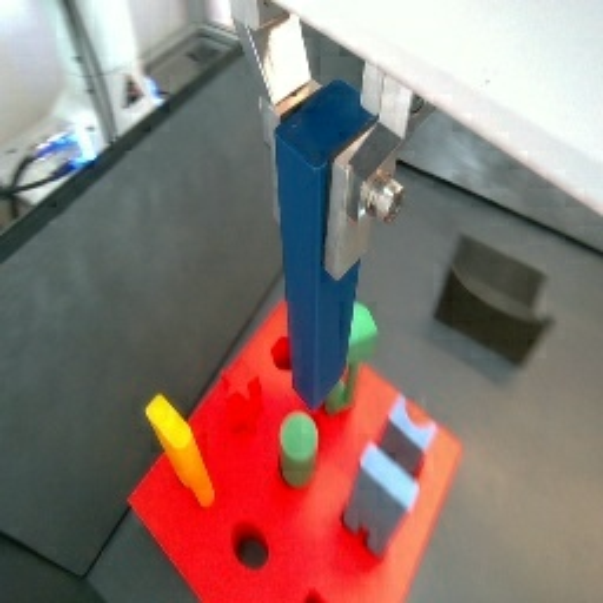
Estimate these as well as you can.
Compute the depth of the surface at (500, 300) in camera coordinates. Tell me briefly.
About 51.3 cm.

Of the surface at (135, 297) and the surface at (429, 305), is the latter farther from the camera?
Yes.

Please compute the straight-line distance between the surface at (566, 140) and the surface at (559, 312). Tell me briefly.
It's about 55.9 cm.

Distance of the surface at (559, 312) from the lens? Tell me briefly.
The depth is 51.3 cm.

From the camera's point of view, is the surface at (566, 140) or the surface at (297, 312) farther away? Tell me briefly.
I think the surface at (297, 312).

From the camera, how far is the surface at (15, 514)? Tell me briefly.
31.9 cm, roughly.

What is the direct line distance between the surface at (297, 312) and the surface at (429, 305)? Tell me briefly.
About 38.6 cm apart.

